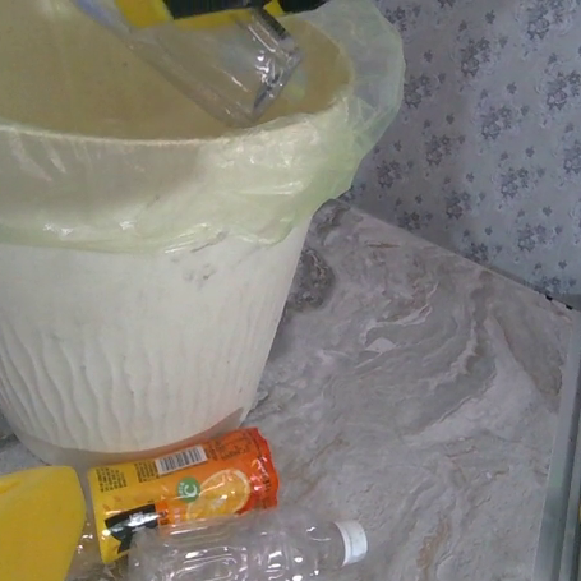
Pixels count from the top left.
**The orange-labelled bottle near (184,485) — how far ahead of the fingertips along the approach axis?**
Estimated 0.183 metres.

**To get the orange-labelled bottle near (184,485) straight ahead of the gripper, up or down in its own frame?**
It's down.

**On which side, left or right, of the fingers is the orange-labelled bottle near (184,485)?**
Pretty sure it's left.

